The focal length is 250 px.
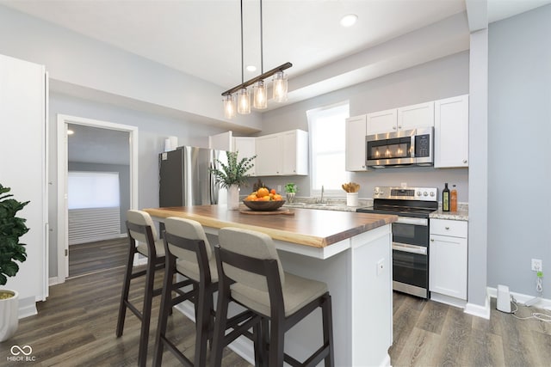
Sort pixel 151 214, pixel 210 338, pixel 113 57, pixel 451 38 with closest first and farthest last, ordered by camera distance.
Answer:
pixel 210 338, pixel 151 214, pixel 451 38, pixel 113 57

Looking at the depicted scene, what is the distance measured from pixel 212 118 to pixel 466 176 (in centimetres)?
365

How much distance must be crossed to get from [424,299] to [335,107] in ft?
9.62

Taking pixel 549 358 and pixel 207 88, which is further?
pixel 207 88

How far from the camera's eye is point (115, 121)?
3.65 m

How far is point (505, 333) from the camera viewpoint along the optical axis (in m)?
2.02

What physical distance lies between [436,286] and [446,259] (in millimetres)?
308

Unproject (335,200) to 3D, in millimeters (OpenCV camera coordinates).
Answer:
(966, 278, 4082)

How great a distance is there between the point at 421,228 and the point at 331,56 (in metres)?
2.40

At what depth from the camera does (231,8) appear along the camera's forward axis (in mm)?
2467

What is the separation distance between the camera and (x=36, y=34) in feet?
8.67

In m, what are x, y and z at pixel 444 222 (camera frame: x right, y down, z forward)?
(1.69, 0.39, 2.52)

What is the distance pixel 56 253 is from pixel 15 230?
1.58 meters

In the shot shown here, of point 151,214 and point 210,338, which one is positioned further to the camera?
point 151,214

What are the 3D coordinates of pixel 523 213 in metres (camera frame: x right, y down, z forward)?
(2.51, 0.30, 2.56)

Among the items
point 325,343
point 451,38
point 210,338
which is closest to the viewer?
point 325,343

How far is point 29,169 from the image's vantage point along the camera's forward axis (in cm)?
235

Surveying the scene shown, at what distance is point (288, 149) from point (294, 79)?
1.14 metres

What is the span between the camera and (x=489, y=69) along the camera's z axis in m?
2.76

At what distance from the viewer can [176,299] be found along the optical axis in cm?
163

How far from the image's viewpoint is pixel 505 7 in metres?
2.54

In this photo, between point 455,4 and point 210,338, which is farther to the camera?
point 455,4

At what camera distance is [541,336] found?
198cm
